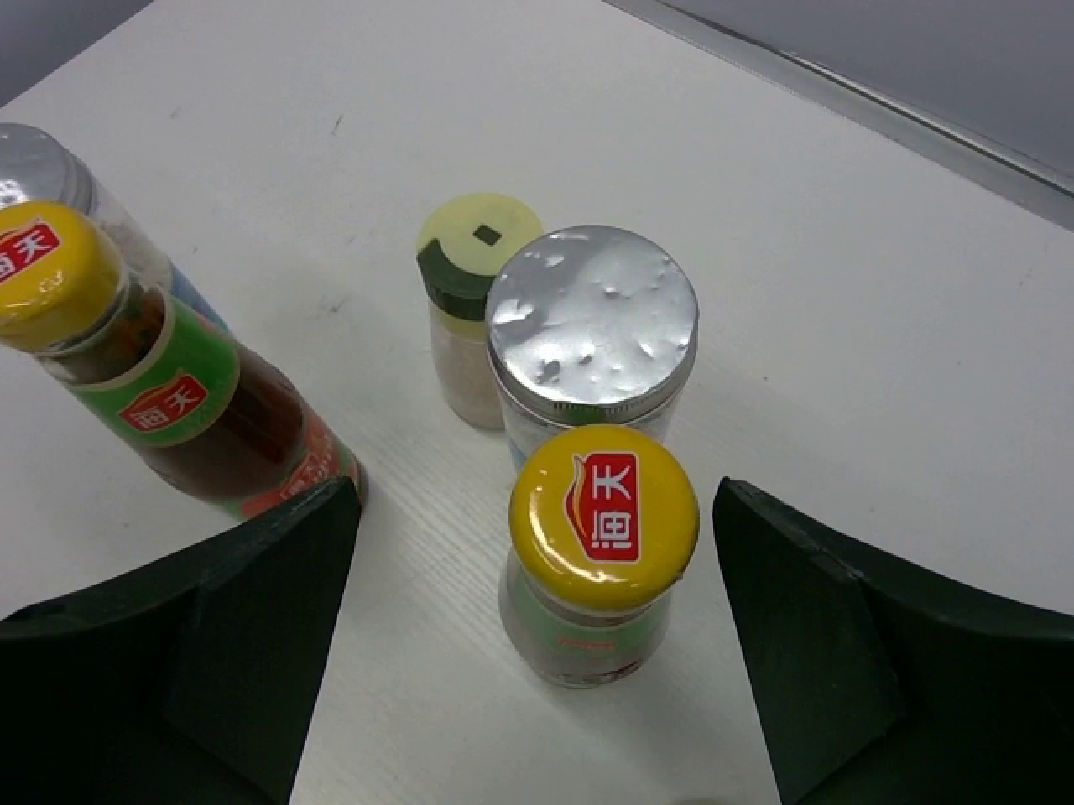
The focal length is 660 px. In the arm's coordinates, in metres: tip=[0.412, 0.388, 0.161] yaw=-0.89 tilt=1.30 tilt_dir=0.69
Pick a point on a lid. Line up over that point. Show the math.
Lid: at (606, 515)
Going straight down, the gripper lands at: (531, 492)
Offset right in the picture ≈ 0.014 m
Offset up in the picture ≈ -0.015 m
Picture right, in the arm's axes = (cos(yaw), sin(yaw)) = (cos(-0.89), sin(-0.89)) = (0.629, -0.777)
Picture up, in the arm's axes = (-sin(yaw), cos(yaw)) = (0.777, 0.629)
Move = offset right × picture right + offset up × picture up = 0.014 × (0.629, -0.777) + (-0.015) × (0.777, 0.629) = (-0.003, -0.020) m
Goal = tip + move = (0.412, 0.388) + (-0.003, -0.020) = (0.409, 0.368) m
Length of the move = √((-0.003)² + (-0.020)²) = 0.02022 m
Lined up before the move (within 0.02 m)? 0.02022 ≥ 0.02, so no
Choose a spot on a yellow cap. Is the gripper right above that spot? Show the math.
Yellow cap: at (57, 264)
Going straight down, the gripper lands at: (531, 492)
Offset right in the picture ≈ -0.099 m
Offset up in the picture ≈ 0.039 m
Picture right, in the arm's axes = (cos(yaw), sin(yaw)) = (cos(-0.89), sin(-0.89)) = (0.629, -0.777)
Picture up, in the arm's axes = (-sin(yaw), cos(yaw)) = (0.777, 0.629)
Move = offset right × picture right + offset up × picture up = -0.099 × (0.629, -0.777) + 0.039 × (0.777, 0.629) = (-0.032, 0.101) m
Goal = tip + move = (0.412, 0.388) + (-0.032, 0.101) = (0.380, 0.489) m
Length of the move = √((-0.032)² + 0.101²) = 0.106 m
Lined up (within 0.02 m)? 0.106 ≥ 0.02, so no
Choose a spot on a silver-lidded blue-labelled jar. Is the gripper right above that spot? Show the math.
Silver-lidded blue-labelled jar: at (591, 311)
Going straight down, the gripper lands at: (531, 492)
Offset right in the picture ≈ 0.015 m
Offset up in the picture ≈ 0.051 m
Picture right, in the arm's axes = (cos(yaw), sin(yaw)) = (cos(-0.89), sin(-0.89)) = (0.629, -0.777)
Picture up, in the arm's axes = (-sin(yaw), cos(yaw)) = (0.777, 0.629)
Move = offset right × picture right + offset up × picture up = 0.015 × (0.629, -0.777) + 0.051 × (0.777, 0.629) = (0.049, 0.020) m
Goal = tip + move = (0.412, 0.388) + (0.049, 0.020) = (0.461, 0.408) m
Length of the move = √(0.049² + 0.020²) = 0.053 m
Lined up (within 0.02 m)? 0.053 ≥ 0.02, so no
